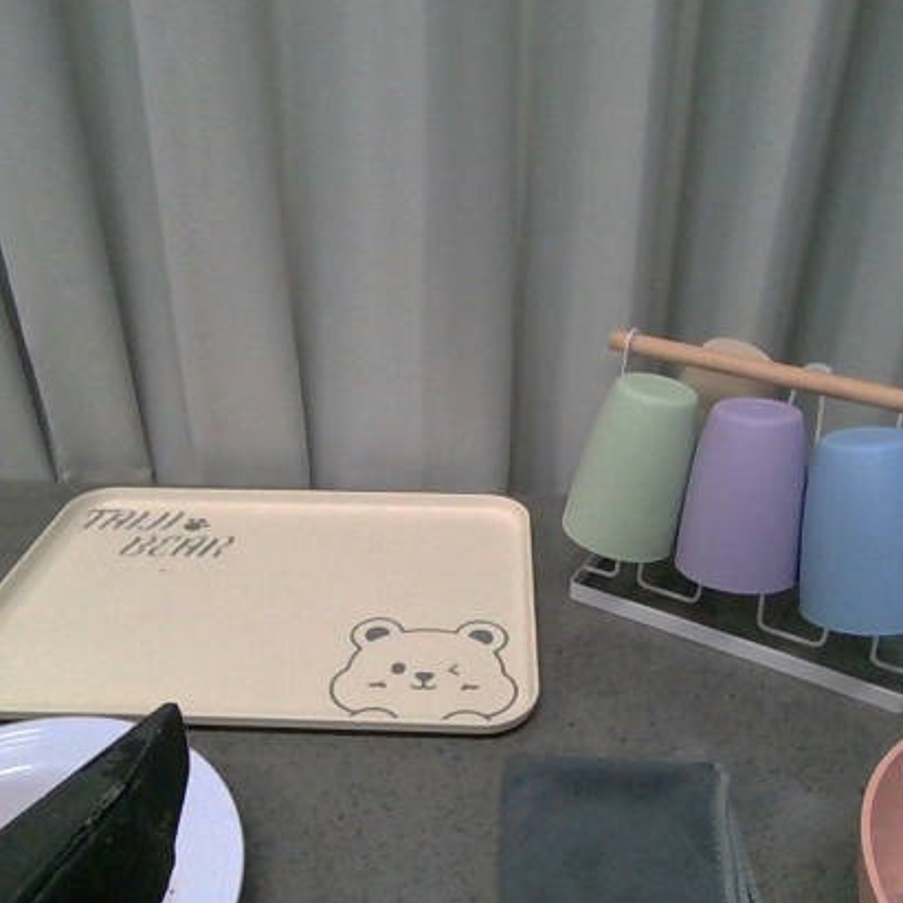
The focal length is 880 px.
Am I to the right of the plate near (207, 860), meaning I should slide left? yes
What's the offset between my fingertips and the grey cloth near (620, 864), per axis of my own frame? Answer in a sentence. I'd say 2.8 inches right, 11.3 inches down and 8.4 inches forward.
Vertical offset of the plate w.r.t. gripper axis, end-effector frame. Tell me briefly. About 10.5 inches down.
